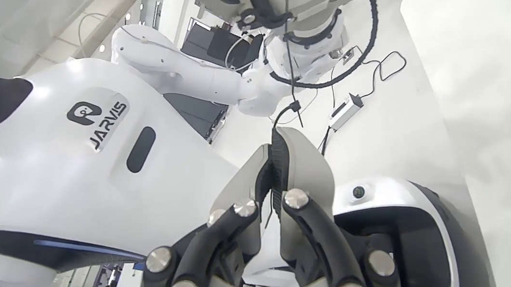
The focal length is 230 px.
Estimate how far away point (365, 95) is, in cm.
152.5
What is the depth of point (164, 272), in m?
0.067
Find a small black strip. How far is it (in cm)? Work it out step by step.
Position in the image: (141, 148)
Edge pixels: (130, 171), (152, 128)
Size in the image = √((152 - 130)² + (171 - 128)²) = 48 px
Real size ≈ 6.7 cm
Distance = focal length × real size / size in the image = 230 × 6.7 / 48 = 32.1 cm
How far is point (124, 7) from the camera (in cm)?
494.9
